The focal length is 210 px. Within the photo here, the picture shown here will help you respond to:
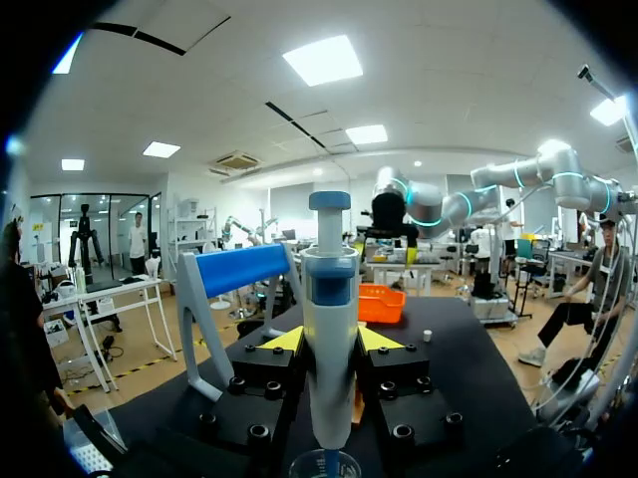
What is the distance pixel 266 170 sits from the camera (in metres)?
4.50

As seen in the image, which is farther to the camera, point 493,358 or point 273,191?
point 273,191

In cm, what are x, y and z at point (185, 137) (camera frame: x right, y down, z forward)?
(-220.1, -171.4, 236.5)

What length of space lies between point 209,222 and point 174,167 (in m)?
1.70

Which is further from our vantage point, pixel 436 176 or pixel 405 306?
pixel 436 176

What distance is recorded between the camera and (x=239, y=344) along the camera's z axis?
50.1cm

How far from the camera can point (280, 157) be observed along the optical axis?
4042 mm

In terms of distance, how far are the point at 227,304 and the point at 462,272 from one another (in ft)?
15.93

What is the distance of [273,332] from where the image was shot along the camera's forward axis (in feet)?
1.82

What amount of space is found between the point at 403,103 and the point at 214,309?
3.78 m

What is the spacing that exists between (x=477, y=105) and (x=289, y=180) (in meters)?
4.99

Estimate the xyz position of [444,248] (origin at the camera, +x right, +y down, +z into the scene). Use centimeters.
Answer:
(262.8, -1.6, 434.9)

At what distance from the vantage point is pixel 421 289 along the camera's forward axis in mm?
3194

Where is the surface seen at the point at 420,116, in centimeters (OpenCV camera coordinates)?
(126.0, -184.8, 231.1)

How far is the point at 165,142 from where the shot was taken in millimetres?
2300

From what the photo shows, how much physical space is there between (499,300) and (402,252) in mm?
1281

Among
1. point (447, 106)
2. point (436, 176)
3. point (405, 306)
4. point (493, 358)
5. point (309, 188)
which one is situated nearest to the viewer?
point (493, 358)

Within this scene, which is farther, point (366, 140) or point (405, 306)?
point (366, 140)

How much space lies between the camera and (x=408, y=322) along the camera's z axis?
622 mm

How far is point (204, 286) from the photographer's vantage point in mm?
272

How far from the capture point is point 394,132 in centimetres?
295.3

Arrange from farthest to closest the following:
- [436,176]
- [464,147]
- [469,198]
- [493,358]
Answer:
[436,176] → [464,147] → [469,198] → [493,358]

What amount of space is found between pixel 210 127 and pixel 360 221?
4283 mm
